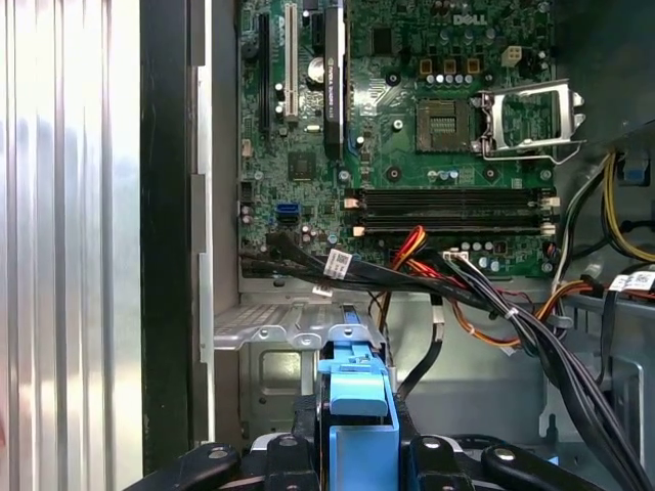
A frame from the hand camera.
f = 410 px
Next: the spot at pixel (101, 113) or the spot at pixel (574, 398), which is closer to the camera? spot at pixel (574, 398)
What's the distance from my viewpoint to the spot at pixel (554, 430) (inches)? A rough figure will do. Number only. 11
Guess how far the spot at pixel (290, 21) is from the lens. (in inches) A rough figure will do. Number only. 12
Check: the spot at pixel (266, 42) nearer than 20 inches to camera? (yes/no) yes
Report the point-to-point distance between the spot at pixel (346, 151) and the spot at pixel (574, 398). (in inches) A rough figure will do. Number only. 9
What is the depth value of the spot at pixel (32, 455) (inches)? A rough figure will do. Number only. 13
